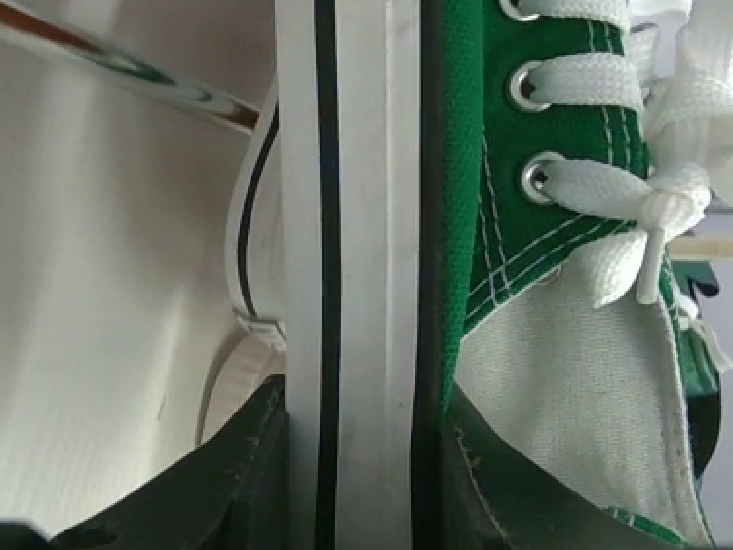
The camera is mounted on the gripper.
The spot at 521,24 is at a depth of 15.0 cm.
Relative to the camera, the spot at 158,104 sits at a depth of 23.1 cm.
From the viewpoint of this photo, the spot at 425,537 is 10.9 cm away.
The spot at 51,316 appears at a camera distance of 20.0 cm.
